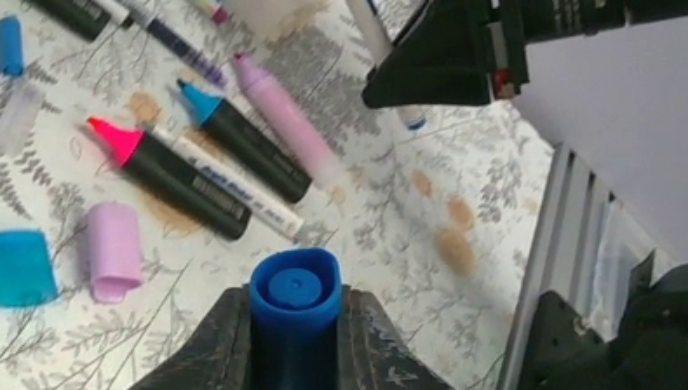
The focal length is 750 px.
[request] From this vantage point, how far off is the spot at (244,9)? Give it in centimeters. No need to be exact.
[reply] That's 51 cm.
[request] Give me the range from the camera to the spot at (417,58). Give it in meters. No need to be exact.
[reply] The depth is 0.45 m.
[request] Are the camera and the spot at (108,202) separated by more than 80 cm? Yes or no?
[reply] No
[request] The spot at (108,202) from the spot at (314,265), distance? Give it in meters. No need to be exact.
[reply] That's roughly 0.24 m.
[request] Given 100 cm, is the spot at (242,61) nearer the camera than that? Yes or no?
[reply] Yes
